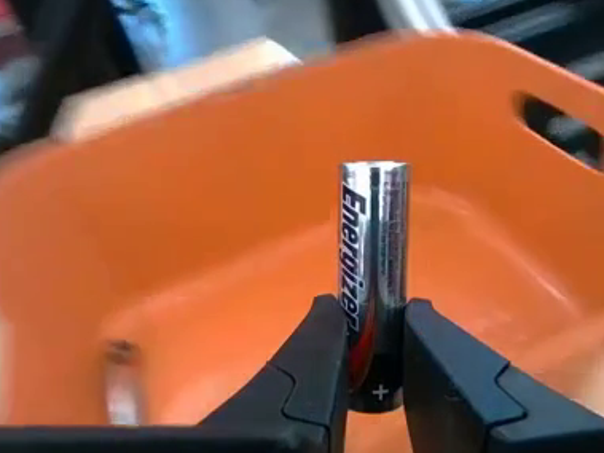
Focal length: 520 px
Horizontal direction for moving the silver Energizer battery to the orange tray @ [144, 235]? (left/right) left
would the silver Energizer battery travel farther from the camera or closer to it on its way to the orange tray @ [144, 235]? farther
With the gripper camera view in mind, would the silver Energizer battery be wider than 0.9 inches? (Y/N) N
